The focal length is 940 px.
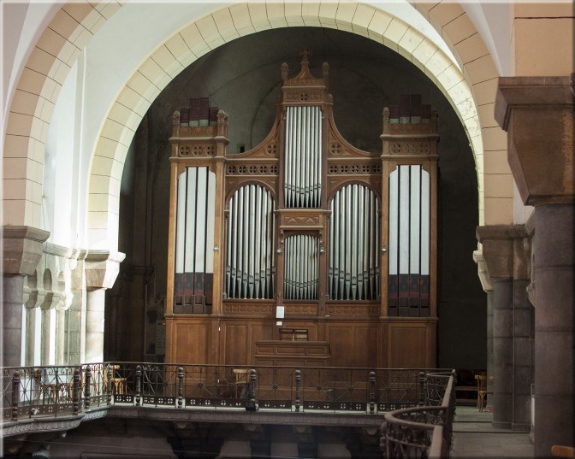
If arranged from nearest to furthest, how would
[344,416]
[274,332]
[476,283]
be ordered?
[344,416], [274,332], [476,283]

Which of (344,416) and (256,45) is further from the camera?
(256,45)

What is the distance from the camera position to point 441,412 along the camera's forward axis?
843 centimetres

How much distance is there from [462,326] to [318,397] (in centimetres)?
601

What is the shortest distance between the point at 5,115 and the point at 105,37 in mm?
3485

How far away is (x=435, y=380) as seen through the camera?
12.7 metres

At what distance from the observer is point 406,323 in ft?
49.7

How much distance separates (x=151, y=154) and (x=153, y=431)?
8252 mm

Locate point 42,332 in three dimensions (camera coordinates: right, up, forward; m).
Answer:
(-3.60, -1.51, 13.86)

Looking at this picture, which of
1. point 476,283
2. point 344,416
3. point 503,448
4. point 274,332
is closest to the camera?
point 503,448

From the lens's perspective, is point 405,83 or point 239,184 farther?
point 405,83

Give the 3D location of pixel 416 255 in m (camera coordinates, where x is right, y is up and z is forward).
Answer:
(2.10, -0.42, 15.38)

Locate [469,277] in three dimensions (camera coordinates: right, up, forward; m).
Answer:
(3.83, -1.01, 19.84)

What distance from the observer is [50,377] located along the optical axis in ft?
45.0

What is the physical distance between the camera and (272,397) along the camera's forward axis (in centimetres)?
1484

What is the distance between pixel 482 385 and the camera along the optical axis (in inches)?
632

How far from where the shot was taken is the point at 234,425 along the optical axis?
13.7 m

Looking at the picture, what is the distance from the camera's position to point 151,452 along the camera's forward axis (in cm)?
1410

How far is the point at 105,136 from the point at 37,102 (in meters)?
3.58

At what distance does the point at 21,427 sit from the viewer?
11.1 metres

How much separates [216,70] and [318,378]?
315 inches

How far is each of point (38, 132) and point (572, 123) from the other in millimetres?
7704

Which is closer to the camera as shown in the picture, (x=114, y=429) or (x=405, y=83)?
(x=114, y=429)
